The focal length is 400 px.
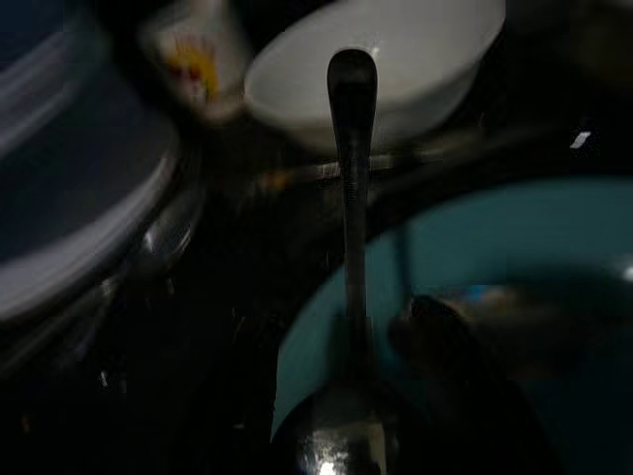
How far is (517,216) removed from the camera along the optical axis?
0.560 ft

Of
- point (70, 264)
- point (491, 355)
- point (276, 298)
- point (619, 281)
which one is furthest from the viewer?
point (70, 264)

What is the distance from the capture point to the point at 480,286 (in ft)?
0.536

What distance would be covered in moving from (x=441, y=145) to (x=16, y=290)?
11.03 inches

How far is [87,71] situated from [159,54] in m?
0.112

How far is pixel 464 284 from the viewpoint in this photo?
0.546ft

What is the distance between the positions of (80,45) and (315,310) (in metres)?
0.196

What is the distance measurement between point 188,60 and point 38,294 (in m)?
0.205

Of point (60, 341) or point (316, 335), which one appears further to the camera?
point (60, 341)

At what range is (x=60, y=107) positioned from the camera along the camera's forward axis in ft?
0.734

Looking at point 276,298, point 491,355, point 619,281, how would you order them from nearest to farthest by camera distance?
1. point 491,355
2. point 619,281
3. point 276,298

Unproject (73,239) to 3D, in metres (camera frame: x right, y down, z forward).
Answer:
(-0.159, 0.000, 0.256)

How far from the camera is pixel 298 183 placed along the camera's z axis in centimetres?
25.0

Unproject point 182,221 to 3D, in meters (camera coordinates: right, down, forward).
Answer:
(-0.087, -0.011, 0.254)

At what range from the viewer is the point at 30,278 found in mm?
253

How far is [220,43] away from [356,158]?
0.259 metres

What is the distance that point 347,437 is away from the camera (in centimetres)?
9.1

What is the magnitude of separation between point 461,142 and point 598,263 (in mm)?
105

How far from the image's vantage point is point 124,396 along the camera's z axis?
7.50 inches

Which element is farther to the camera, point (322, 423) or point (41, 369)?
point (41, 369)

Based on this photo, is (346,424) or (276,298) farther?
(276,298)

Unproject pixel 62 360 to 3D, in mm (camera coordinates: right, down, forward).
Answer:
(-141, 67, 218)

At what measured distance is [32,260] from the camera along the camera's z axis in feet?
0.838
